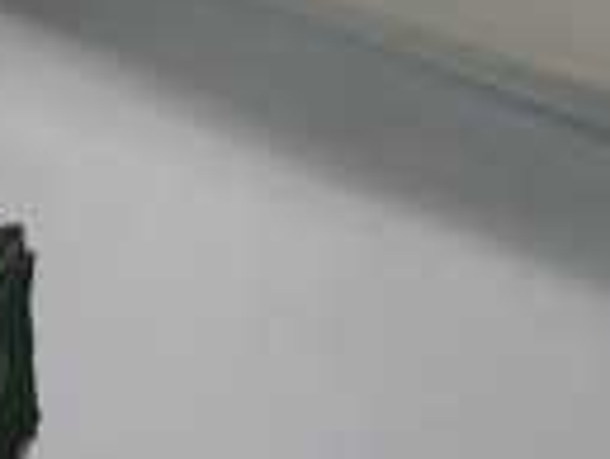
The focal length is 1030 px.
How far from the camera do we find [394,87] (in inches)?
12.12

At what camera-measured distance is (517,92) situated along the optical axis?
291 millimetres

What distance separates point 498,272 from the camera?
0.262m

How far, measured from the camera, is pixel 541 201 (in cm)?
27.0

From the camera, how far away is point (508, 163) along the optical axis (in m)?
0.280

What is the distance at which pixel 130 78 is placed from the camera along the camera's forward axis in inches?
13.48

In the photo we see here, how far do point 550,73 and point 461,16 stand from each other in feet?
0.114

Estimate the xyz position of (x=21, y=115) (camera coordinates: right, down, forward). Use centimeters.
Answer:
(-9.7, -3.9, 34.7)

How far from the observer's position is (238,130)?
0.316 m

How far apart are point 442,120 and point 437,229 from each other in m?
0.038

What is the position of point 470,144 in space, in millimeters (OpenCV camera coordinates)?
(45, -23, 288)

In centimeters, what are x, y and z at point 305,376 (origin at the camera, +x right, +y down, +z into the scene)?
(0.0, 3.7, 26.1)

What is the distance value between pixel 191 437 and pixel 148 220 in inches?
2.91

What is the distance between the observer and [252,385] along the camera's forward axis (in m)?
0.263

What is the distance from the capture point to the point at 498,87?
11.64 inches
